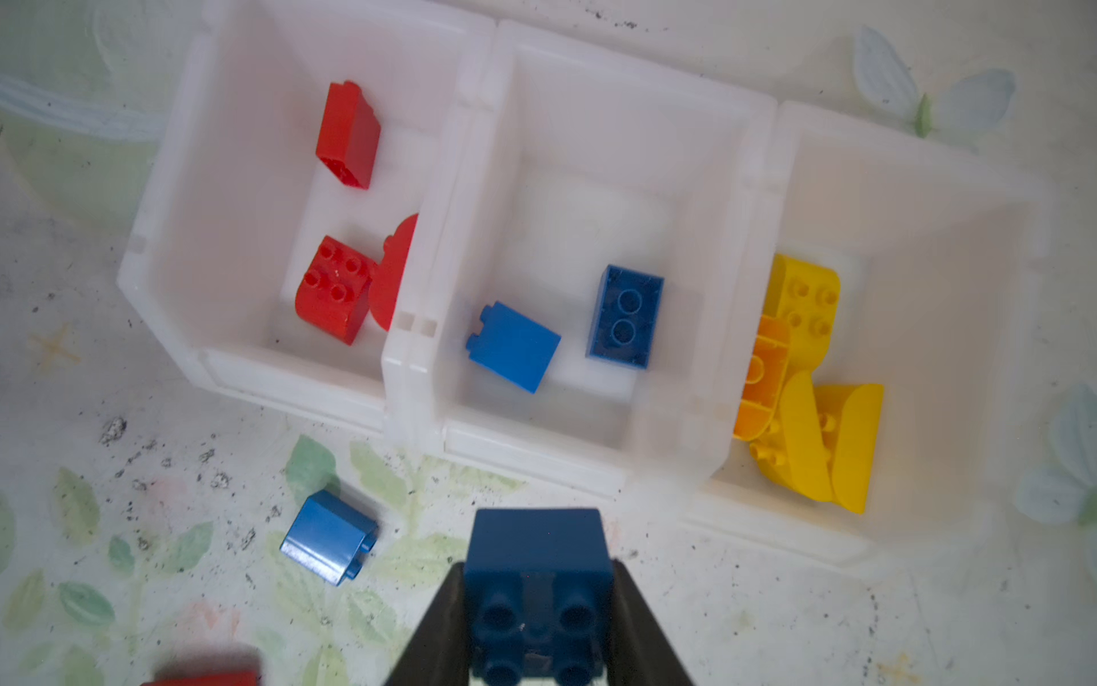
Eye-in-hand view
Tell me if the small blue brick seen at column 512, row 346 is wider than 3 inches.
Nope
